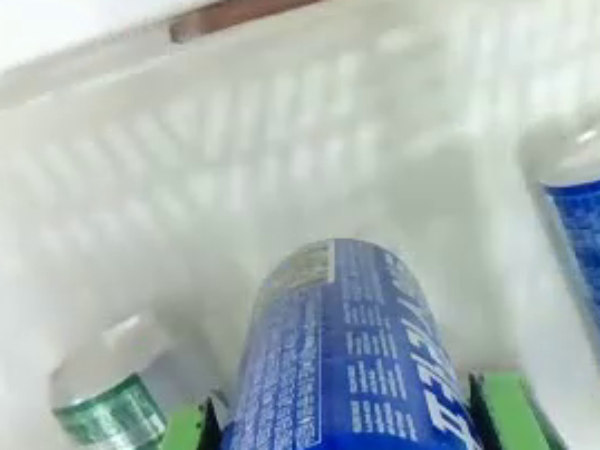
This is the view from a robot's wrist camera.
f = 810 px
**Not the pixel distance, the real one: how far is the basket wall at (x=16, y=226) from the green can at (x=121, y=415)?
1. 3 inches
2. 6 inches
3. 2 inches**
1.

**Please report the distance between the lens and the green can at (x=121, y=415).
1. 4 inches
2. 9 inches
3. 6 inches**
2.

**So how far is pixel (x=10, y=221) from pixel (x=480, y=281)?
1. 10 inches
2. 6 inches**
2.

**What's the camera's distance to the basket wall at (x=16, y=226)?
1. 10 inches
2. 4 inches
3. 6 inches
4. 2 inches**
1.

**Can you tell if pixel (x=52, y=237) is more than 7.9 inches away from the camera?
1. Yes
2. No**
1.

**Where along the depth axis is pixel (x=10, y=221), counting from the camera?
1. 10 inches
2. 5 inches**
1.

